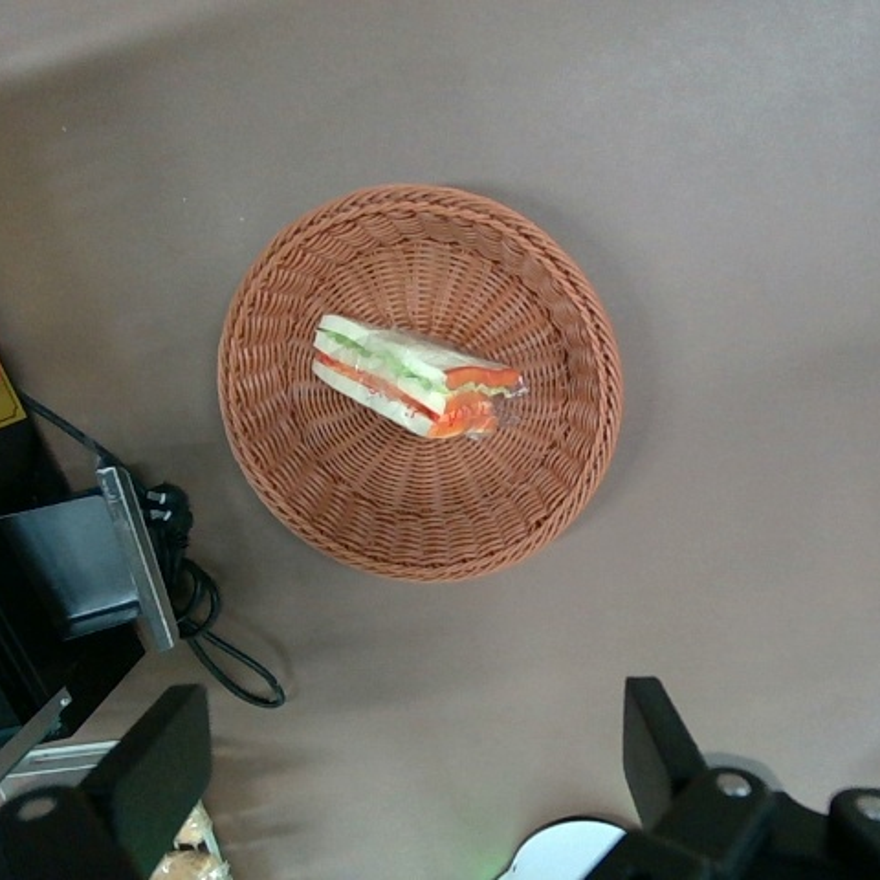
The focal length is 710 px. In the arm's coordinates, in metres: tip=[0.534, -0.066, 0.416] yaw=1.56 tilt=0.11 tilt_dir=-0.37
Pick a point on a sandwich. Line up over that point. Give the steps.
Sandwich: at (440, 393)
Where the gripper would land: (517, 379)
Error right in the image: about -0.044 m
Error up in the image: about 0.010 m
Image right, in the arm's axes = (cos(yaw), sin(yaw)) = (cos(1.56), sin(1.56)) = (0.011, 1.000)
Image up, in the arm's axes = (-sin(yaw), cos(yaw)) = (-1.000, 0.011)
Move = error right * image right + error up * image up = -0.044 * (0.011, 1.000) + 0.010 * (-1.000, 0.011) = (-0.010, -0.044) m
Target = tip + move = (0.534, -0.066) + (-0.010, -0.044) = (0.524, -0.110) m
Length of the move = sqrt((-0.010)^2 + (-0.044)^2) = 0.045 m
Lined up before moving (within 0.02 m)? 0.045 >= 0.02, so no
